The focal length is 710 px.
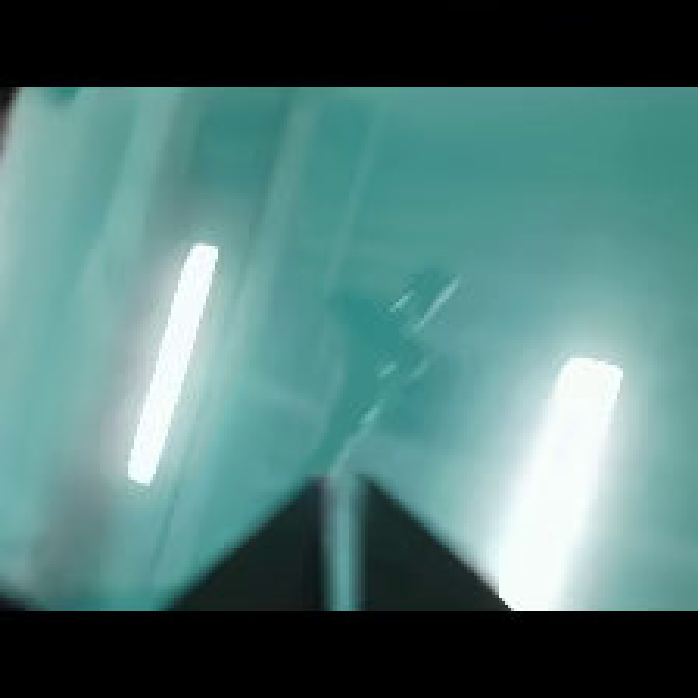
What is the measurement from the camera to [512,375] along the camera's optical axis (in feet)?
1.296

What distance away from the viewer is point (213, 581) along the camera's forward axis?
11.2cm

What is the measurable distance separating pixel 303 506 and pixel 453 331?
28.8cm

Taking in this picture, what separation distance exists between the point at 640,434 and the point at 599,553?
62mm

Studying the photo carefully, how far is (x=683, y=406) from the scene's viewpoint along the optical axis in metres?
0.341

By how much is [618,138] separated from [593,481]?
0.585ft

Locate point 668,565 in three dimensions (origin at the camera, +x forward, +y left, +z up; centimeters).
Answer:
(33.9, -17.2, -8.4)

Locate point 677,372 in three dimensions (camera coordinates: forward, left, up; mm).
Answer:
(344, -180, 7)

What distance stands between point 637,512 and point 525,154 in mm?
203

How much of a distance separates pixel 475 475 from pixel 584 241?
139 mm

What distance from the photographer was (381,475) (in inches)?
17.05

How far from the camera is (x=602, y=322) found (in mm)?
368

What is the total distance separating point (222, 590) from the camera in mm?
109

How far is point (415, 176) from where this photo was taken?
44.0cm

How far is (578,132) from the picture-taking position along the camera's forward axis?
0.386m

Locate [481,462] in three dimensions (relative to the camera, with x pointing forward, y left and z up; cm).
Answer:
(39.8, -9.9, -4.2)

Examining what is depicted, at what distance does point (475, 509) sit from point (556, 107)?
0.227 metres

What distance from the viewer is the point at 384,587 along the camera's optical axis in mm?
131
